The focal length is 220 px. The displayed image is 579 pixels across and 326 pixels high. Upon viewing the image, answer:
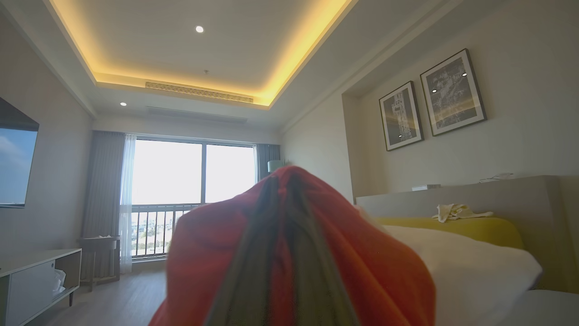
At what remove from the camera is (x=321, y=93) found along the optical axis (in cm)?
303.1

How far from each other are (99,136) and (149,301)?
2.393 metres

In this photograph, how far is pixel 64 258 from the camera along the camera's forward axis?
1.823m

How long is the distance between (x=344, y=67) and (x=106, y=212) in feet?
11.518

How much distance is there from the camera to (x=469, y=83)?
1.654 metres

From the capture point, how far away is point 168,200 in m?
3.440

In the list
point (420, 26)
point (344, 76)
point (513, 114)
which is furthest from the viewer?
point (344, 76)

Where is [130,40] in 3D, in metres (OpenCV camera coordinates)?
(-1.654, -1.212, 2.264)

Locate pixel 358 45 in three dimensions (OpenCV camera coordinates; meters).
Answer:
(0.709, -1.119, 2.222)

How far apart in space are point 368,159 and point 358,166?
0.172 meters

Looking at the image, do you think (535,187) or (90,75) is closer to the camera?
(535,187)

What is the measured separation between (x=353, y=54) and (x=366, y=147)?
1.042 m

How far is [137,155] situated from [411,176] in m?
3.754

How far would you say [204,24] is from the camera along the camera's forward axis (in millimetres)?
2129

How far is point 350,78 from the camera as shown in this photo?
2617mm

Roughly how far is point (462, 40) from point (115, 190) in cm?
417.2

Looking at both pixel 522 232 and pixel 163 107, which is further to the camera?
pixel 163 107

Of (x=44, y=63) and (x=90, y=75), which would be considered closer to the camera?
(x=44, y=63)

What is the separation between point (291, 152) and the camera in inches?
151.60

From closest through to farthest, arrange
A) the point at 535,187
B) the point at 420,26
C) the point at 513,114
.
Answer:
the point at 535,187 → the point at 513,114 → the point at 420,26

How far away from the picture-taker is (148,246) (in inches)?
124.36

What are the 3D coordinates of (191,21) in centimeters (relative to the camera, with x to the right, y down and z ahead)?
(-93.2, -129.0, 209.4)

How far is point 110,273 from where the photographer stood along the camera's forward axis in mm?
2499
